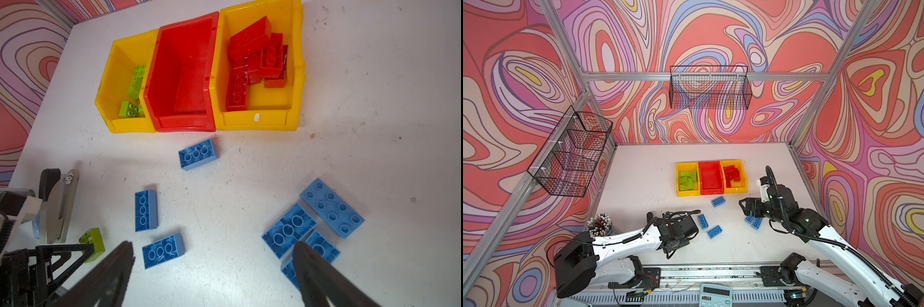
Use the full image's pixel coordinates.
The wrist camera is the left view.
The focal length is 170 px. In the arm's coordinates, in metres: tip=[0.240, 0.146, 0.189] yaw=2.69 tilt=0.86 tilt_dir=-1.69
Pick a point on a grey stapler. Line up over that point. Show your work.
Grey stapler: at (59, 207)
Going straight down, the gripper lands at: (253, 228)
Offset right in the picture: about -0.412 m
Offset up in the picture: about 0.036 m
Picture right, in the arm's axes = (cos(yaw), sin(yaw)) = (cos(2.69), sin(2.69)) = (-0.900, 0.436)
Picture up, in the arm's axes = (-sin(yaw), cos(yaw)) = (-0.436, -0.900)
Move = offset right * picture right + offset up * picture up = -0.412 * (-0.900, 0.436) + 0.036 * (-0.436, -0.900) = (0.355, -0.212) m
Target = tip + move = (0.240, 0.146) + (0.355, -0.212) = (0.595, -0.066) m
Distance to move = sqrt(0.355^2 + (-0.212)^2) = 0.413 m
Lined up to begin with (within 0.02 m)? 0.413 >= 0.02, so no
